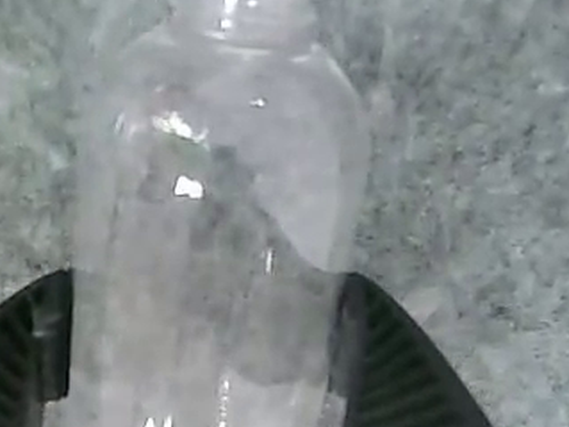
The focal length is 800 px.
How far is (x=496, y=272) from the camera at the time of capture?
0.501 feet

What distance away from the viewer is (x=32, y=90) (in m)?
0.124

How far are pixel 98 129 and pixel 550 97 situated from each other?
75mm

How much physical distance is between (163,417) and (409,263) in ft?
0.169

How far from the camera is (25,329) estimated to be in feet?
0.370

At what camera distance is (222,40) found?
0.118m

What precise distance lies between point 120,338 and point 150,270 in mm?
14

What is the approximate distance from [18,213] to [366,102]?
2.41 inches

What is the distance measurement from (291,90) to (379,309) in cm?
3.6

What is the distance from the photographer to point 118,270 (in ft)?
0.430

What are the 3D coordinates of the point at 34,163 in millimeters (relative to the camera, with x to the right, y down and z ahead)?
(-41, -8, 129)

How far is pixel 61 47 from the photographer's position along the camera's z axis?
0.403 ft

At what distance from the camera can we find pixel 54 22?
0.121 metres

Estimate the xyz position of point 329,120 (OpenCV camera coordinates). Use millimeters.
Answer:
(7, -15, 128)

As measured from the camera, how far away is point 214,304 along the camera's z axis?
0.445 feet

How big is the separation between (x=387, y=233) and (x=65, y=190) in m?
0.056

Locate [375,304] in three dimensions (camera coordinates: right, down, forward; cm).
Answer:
(1.4, 1.4, 12.8)

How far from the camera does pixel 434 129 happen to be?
0.138m
